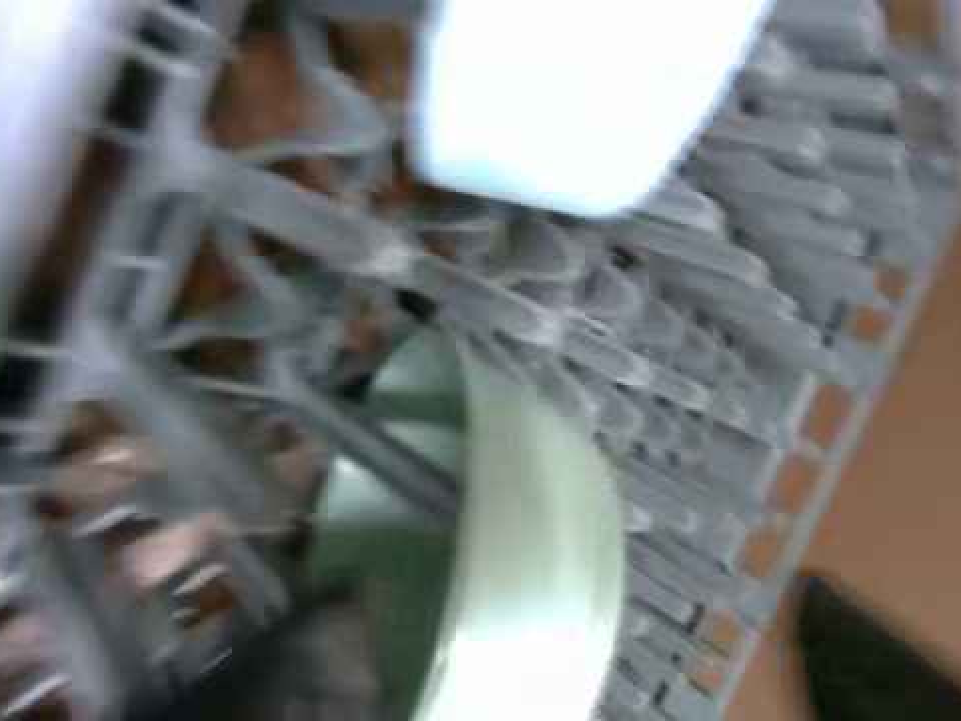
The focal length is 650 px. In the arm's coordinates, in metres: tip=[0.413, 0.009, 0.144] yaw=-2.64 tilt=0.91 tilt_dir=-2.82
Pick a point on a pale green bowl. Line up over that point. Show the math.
Pale green bowl: pixel (525, 549)
Spot straight below the gripper: (169, 314)
Offset right in the picture ≈ 0.020 m
Offset up in the picture ≈ -0.029 m
Picture right, in the arm's axes = (cos(yaw), sin(yaw)) = (cos(-2.64), sin(-2.64)) = (-0.877, -0.481)
Picture up, in the arm's axes = (-sin(yaw), cos(yaw)) = (0.481, -0.877)
Move = offset right · picture right + offset up · picture up = 0.020 · (-0.877, -0.481) + (-0.029) · (0.481, -0.877) = (-0.031, 0.016) m
Goal = tip + move = (0.413, 0.009) + (-0.031, 0.016) = (0.382, 0.025) m
Distance to move = √((-0.031)² + 0.016²) = 0.035 m
Already lined up (within 0.02 m)? 0.035 ≥ 0.02, so no
